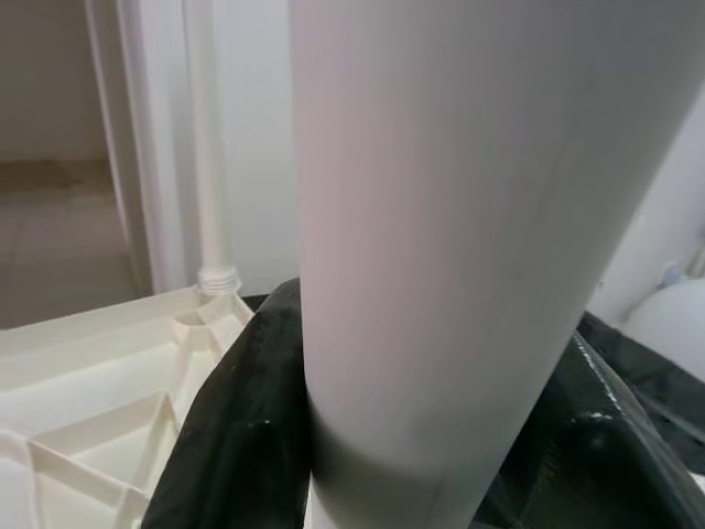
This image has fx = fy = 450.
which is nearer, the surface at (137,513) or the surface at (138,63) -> the surface at (137,513)
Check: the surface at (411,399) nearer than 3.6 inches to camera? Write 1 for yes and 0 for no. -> 1
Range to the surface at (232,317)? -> about 20.7 inches
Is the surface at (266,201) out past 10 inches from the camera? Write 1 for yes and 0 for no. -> 1
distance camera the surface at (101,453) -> about 13.8 inches
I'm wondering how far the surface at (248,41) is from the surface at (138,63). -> about 4.7 inches
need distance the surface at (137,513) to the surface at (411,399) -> about 12.6 inches
